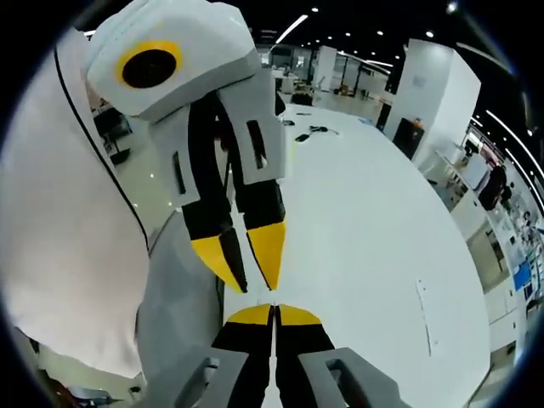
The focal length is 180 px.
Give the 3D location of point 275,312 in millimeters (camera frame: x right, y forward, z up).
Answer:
(2, 102, -59)

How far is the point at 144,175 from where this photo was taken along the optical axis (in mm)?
2100

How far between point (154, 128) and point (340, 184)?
68.7cm

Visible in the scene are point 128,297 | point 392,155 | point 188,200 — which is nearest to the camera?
point 188,200

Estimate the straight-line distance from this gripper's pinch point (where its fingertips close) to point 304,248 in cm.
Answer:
35.9

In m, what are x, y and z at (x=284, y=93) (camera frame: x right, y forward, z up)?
(0.342, 4.326, 3.668)

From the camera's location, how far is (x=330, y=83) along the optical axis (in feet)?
15.161

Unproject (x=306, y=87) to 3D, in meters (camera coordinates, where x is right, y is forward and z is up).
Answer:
(1.087, 4.597, 4.198)

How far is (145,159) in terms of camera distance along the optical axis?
237.5 centimetres

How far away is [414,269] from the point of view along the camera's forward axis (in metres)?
0.445

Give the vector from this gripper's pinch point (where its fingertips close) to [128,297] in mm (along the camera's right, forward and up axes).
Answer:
(-223, 54, -62)

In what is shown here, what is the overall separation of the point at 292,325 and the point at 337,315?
1.191 ft

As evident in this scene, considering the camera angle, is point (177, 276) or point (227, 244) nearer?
point (227, 244)

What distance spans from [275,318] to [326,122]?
1.390 m

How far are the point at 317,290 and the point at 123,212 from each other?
43.0 centimetres

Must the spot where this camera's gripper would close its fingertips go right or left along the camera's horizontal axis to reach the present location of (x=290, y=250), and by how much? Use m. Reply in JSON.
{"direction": "right", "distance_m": 0.035}

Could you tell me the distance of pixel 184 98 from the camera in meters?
0.070

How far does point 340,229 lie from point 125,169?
10.743 ft

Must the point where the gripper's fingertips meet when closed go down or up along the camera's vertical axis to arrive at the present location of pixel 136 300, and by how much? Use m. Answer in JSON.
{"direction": "down", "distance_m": 0.071}

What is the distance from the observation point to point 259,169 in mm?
86

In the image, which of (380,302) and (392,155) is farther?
(392,155)

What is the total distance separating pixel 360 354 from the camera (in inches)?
11.61

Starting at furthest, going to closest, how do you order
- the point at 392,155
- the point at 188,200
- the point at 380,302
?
the point at 392,155
the point at 380,302
the point at 188,200

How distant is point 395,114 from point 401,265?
3.144 m

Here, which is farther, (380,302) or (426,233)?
(426,233)

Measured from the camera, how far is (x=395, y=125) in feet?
7.367

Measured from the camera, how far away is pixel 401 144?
201.8 centimetres
